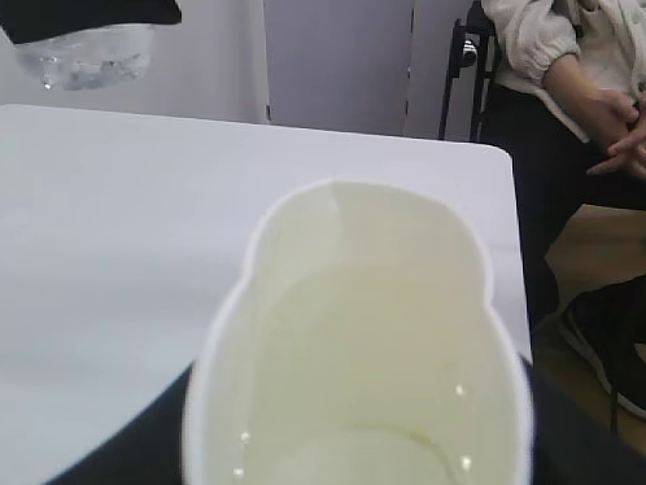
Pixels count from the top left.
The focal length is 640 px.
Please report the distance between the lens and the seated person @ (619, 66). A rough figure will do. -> 1079 millimeters.
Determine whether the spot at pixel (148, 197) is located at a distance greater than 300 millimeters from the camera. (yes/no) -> Yes.
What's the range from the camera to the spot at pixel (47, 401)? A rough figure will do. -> 385 millimeters.
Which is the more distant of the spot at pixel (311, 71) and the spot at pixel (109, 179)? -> The spot at pixel (311, 71).
